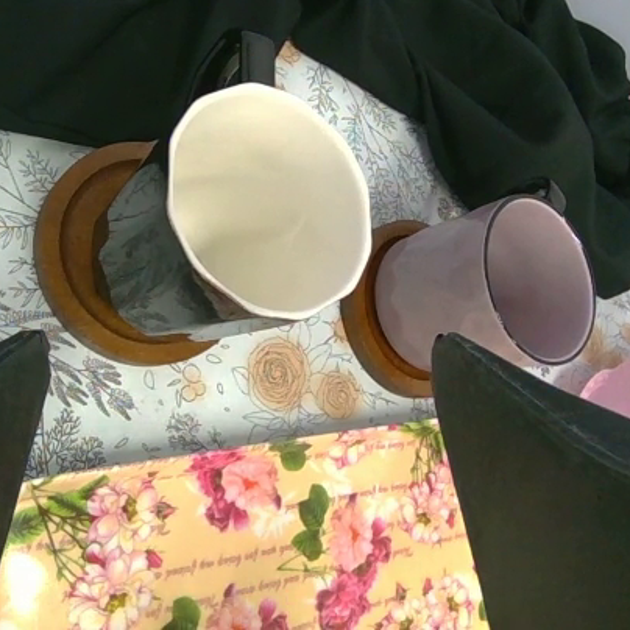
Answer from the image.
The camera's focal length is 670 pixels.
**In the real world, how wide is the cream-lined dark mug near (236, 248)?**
84 mm

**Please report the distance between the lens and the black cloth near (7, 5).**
290 mm

